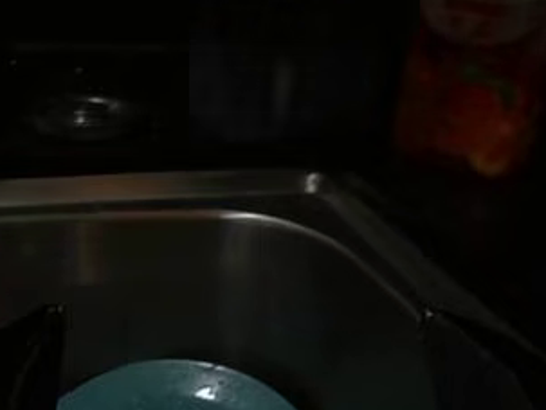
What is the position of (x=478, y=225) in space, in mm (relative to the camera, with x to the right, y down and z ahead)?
(113, 12, 425)

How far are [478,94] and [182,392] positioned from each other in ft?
0.896

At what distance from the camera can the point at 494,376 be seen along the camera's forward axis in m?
0.091

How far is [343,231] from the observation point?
46.7cm

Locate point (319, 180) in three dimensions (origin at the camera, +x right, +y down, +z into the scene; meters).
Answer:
(0.031, -0.017, 0.510)

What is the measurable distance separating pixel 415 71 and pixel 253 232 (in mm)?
148

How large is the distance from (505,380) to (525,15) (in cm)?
39.7

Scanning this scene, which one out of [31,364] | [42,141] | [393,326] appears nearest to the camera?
[31,364]

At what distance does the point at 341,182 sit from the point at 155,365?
17.8 centimetres

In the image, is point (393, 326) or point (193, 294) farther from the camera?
point (193, 294)

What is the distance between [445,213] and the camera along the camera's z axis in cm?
43.7

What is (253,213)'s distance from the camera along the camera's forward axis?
479 mm

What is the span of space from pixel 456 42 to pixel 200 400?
0.286 meters

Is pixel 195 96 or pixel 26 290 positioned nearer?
pixel 26 290

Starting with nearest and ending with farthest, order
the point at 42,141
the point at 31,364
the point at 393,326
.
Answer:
the point at 31,364 → the point at 393,326 → the point at 42,141

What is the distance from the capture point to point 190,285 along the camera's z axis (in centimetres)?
48.9

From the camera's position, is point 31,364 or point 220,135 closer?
point 31,364

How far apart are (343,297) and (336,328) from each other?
21 millimetres

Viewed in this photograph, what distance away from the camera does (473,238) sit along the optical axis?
16.13 inches

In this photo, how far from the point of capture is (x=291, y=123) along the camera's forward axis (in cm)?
52.1

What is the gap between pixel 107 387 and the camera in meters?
0.493

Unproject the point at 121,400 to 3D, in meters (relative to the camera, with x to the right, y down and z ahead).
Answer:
(-0.104, 0.134, 0.493)

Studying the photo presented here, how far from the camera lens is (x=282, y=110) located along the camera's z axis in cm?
51.5
